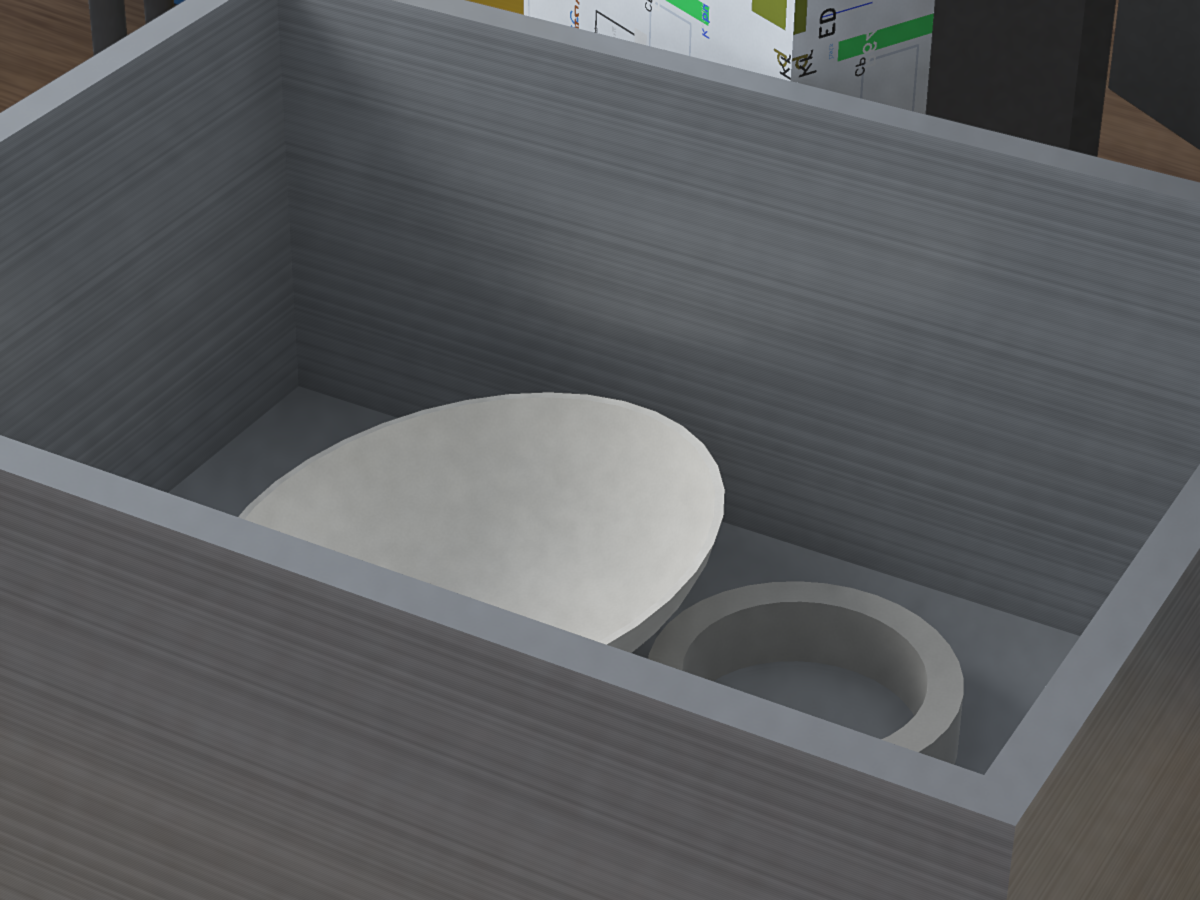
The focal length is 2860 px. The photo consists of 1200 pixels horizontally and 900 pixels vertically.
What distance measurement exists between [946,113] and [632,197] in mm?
1394

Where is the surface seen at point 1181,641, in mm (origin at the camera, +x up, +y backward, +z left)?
(-47, -708, -144)

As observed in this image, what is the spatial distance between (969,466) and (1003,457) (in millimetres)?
13

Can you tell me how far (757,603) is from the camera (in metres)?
0.916

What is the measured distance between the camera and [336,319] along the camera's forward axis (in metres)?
1.041

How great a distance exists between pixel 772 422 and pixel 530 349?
9.4 centimetres

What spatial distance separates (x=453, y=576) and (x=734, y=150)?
170 millimetres

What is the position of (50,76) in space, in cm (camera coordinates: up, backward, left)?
(37.5, -287.1, 55.1)

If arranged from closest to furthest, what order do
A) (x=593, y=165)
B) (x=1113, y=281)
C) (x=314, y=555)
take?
(x=314, y=555)
(x=1113, y=281)
(x=593, y=165)

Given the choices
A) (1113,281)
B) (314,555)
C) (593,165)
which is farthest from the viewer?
(593,165)

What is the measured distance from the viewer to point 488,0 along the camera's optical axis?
9.224 feet

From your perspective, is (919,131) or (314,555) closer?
(314,555)

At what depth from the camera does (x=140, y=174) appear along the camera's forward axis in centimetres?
93.9

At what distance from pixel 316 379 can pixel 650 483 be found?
172 mm

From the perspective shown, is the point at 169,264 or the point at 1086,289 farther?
the point at 169,264

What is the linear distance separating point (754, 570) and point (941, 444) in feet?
0.271

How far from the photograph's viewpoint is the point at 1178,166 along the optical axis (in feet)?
8.977

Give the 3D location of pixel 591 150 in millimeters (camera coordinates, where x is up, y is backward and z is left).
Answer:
(99, -946, 3)

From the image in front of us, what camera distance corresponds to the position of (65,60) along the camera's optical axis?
2.902 metres

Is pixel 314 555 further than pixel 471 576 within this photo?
No

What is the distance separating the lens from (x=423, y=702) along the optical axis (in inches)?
26.91

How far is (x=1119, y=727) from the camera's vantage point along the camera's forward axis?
0.673 meters

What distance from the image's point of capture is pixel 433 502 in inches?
38.37
